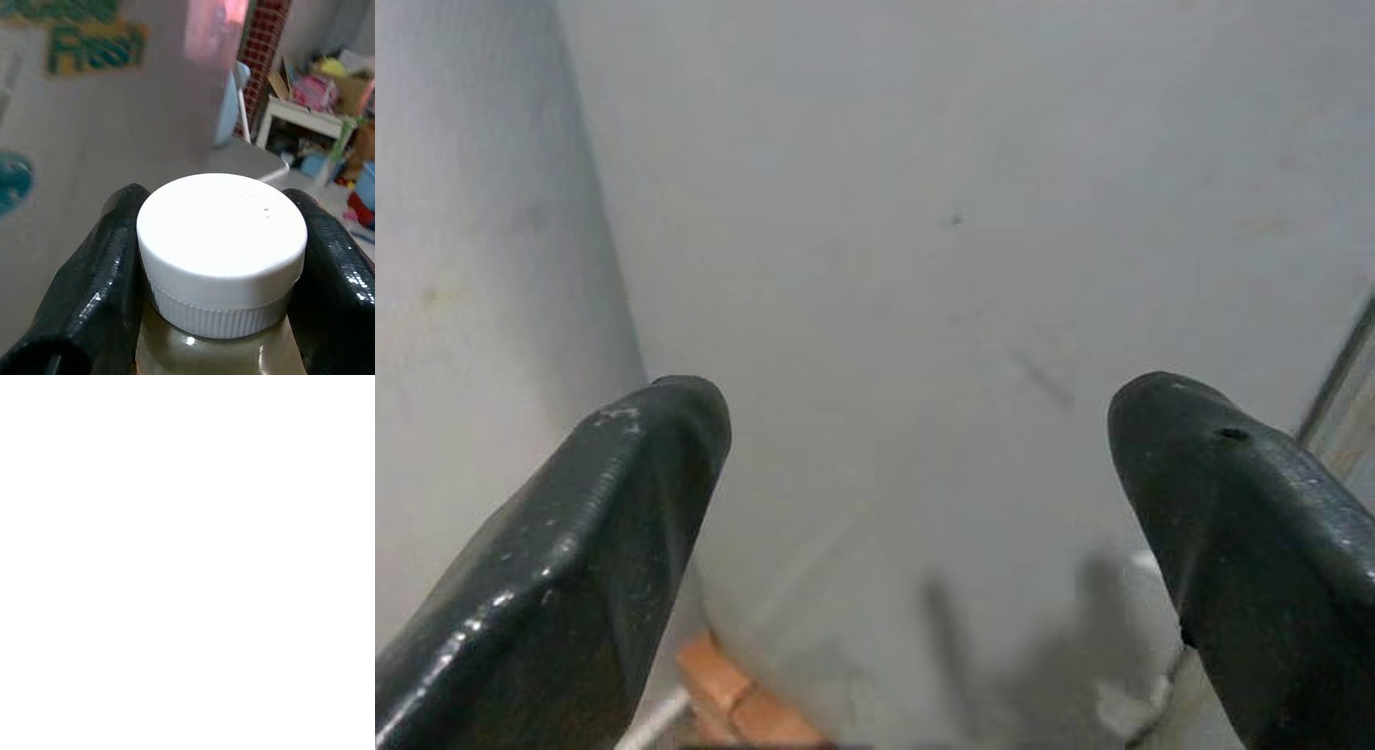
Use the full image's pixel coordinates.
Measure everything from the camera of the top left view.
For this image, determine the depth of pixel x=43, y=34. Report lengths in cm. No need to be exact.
Its depth is about 25 cm.
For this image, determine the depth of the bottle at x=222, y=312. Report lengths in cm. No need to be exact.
Its depth is about 6 cm.
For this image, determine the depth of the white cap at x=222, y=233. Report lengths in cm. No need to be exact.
Its depth is about 6 cm.
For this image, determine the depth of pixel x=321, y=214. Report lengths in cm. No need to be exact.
Its depth is about 7 cm.
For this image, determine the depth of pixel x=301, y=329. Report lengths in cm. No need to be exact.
Its depth is about 7 cm.
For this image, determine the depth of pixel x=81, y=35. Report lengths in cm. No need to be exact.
Its depth is about 28 cm.
